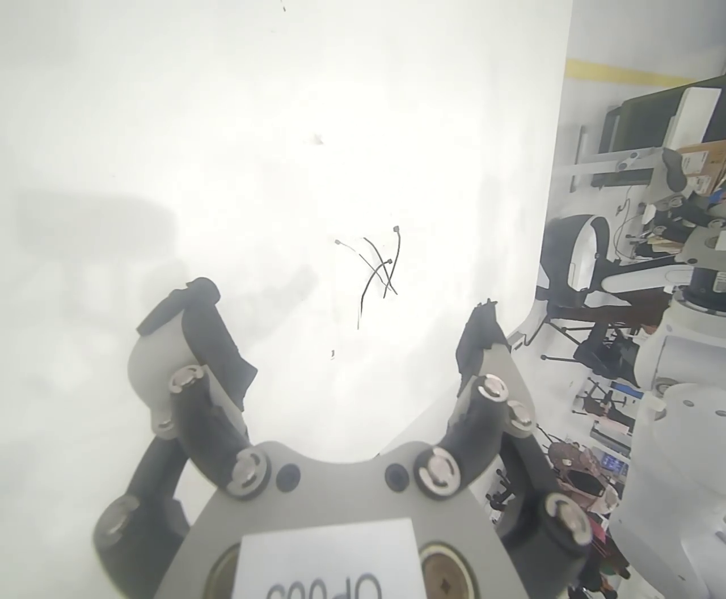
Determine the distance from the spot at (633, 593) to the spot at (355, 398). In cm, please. Roughly 591.4 cm
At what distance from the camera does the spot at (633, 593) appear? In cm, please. Roughly 323.0 cm
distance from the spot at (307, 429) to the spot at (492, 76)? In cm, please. Roughly 48.3 cm
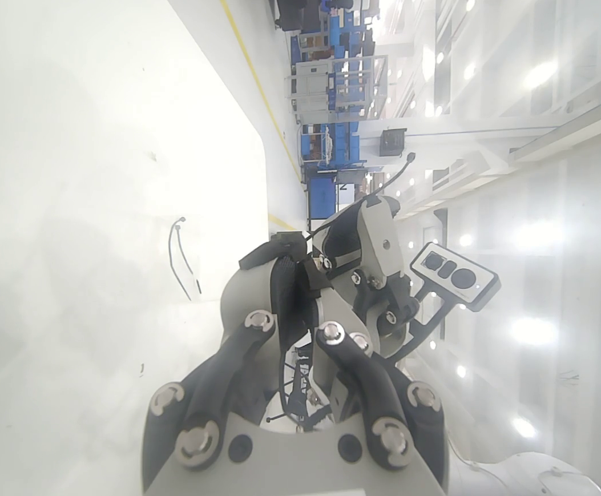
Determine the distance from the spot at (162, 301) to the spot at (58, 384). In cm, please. Roughly 11.3 cm
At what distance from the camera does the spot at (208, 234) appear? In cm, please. Roughly 38.2 cm
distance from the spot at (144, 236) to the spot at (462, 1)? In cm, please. Roughly 695.1 cm
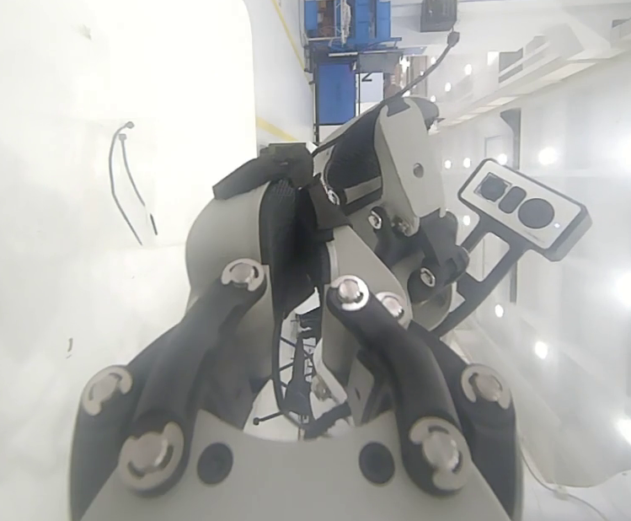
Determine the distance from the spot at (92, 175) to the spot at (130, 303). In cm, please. Roughly 11.0 cm
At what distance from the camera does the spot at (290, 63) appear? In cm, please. Roughly 431.5 cm
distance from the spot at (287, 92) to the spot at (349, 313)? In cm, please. Roughly 462.7 cm
